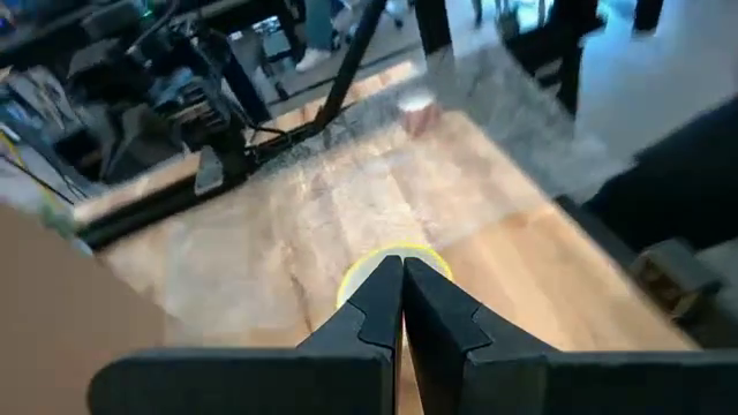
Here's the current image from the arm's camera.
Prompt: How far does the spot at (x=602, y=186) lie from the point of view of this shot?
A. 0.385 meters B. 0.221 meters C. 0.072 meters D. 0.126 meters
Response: A.

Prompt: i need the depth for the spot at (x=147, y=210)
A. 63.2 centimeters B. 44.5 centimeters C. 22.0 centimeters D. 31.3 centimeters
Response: A.

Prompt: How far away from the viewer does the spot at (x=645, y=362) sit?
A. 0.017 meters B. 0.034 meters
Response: B.

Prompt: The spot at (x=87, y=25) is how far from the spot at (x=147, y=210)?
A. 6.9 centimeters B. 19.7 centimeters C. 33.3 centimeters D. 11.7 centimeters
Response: C.

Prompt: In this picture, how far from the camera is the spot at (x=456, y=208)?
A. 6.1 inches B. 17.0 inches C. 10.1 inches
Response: B.

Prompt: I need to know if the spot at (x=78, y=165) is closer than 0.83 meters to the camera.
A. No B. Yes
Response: B.

